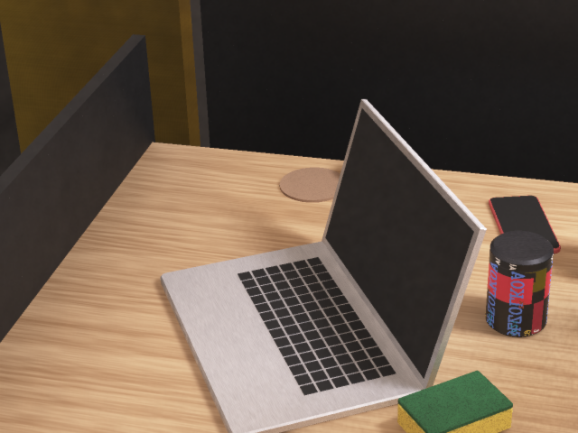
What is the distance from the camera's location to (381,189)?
1511mm

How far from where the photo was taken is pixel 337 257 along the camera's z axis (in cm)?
161.8

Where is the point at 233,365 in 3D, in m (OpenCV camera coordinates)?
(-0.064, 0.173, 1.435)

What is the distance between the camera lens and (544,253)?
144.3cm

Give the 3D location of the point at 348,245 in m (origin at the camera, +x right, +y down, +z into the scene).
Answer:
(0.076, 0.038, 1.589)

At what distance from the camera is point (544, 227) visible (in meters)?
1.685

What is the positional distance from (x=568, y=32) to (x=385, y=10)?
0.306 meters

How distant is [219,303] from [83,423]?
9.95 inches

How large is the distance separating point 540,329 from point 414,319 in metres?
0.174

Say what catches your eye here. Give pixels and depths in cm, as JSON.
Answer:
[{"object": "phone", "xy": [523, 216], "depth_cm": 171.1}, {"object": "coaster", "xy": [310, 184], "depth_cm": 181.5}]

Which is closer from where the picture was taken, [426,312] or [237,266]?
[426,312]

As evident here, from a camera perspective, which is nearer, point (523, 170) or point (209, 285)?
point (209, 285)

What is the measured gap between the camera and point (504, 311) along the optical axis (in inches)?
57.89

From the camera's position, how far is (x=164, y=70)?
102.79 inches

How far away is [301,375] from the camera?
1.414 meters

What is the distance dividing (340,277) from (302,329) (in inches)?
4.88

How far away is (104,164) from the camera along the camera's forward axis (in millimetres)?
1770

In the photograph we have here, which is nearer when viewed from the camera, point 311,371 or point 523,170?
point 311,371
